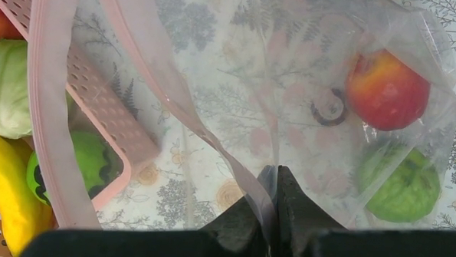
### is the red apple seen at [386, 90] too wide for a gripper opening of 4.5 cm?
1) Yes 2) No
1) Yes

### Keeping the red apple where it is, which way must the bag seen at [237, 28] be moved to reach it, right or left?
1) left 2) right
2) right

### pick one, left or right: which side of the bag seen at [237, 28] is the green fruit seen at [402, 201] on in the picture?
1) left 2) right
2) right

### The green fruit seen at [402, 201] is the goal: which vertical direction on screen gets the red apple there?
1) down 2) up
1) down

